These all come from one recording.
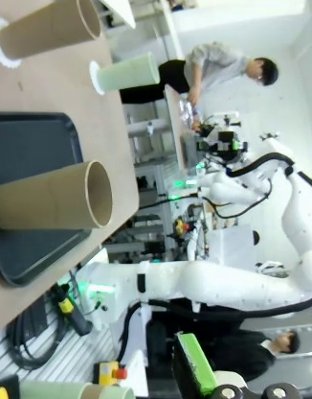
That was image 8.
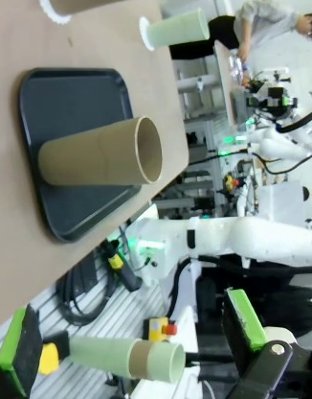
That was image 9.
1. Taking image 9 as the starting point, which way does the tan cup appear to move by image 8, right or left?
left
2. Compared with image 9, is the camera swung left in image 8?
no
